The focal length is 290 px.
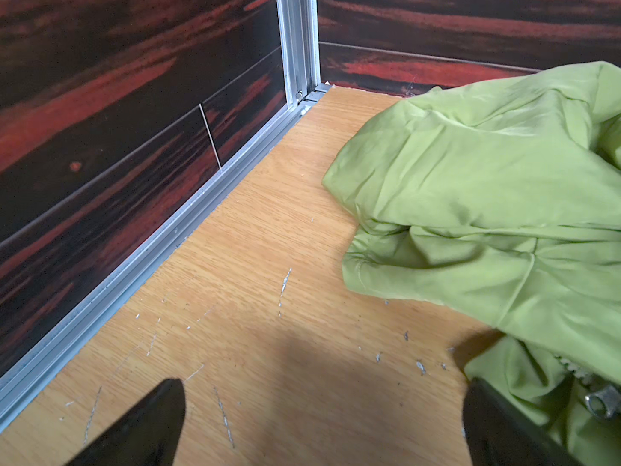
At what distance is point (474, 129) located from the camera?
0.504 ft

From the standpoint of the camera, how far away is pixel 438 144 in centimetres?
16.1

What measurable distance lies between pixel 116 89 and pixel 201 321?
197 millimetres

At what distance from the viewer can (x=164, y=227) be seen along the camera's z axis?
1.040ft

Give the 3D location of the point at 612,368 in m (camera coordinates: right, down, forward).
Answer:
(0.115, 0.048, 0.105)

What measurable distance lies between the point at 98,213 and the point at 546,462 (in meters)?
0.32

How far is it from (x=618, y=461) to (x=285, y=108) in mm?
465

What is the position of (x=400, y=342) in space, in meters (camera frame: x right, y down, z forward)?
(0.057, 0.064, 0.178)

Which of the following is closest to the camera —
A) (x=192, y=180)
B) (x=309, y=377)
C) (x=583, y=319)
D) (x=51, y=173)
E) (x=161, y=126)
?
(x=583, y=319)

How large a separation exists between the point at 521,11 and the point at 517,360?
334 mm

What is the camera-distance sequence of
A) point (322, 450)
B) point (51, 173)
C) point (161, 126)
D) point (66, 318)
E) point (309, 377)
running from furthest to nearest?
point (161, 126) → point (66, 318) → point (51, 173) → point (309, 377) → point (322, 450)

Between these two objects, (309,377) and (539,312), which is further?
(309,377)

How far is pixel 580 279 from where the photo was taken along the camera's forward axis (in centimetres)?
12.6

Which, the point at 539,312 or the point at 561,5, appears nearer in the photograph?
the point at 539,312

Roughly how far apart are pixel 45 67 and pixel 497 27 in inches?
16.49

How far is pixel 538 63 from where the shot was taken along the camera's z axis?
1.033 feet

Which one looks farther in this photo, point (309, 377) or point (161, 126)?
point (161, 126)

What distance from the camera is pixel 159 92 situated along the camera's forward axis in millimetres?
281

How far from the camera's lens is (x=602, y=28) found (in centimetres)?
27.2

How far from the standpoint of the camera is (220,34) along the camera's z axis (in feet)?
1.05

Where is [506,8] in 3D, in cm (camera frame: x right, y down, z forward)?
(20.9, -22.3, 29.8)

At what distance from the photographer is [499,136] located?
145mm

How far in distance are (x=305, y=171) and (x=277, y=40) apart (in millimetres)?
223
